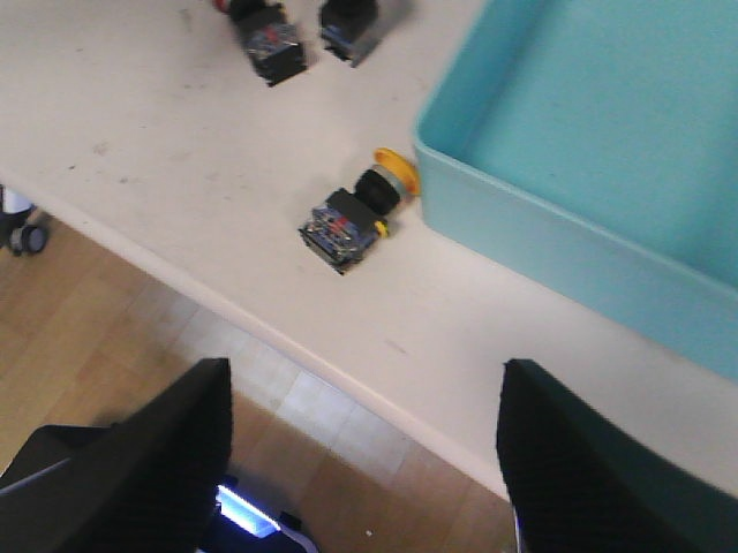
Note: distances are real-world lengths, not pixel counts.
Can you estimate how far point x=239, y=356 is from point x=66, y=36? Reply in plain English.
The direct distance between point x=66, y=36 and point x=239, y=356 works out to 31.4 inches.
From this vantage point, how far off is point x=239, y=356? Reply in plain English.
The camera is separated from point x=239, y=356 by 45.3 inches.
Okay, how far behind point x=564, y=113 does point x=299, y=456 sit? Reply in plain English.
From the camera, point x=299, y=456 is more distant than point x=564, y=113 by 27.0 inches.
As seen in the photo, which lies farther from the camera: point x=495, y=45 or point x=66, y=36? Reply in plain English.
Comparing point x=66, y=36 and point x=495, y=45, the more distant object is point x=66, y=36.
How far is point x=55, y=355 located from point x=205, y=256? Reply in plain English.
The segment joining point x=55, y=355 and point x=205, y=256 has a length of 38.5 inches.
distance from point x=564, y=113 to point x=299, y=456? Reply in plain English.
The segment joining point x=564, y=113 and point x=299, y=456 has a length of 34.5 inches.
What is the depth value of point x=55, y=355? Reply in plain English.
The distance from the camera to point x=55, y=355 is 45.9 inches.
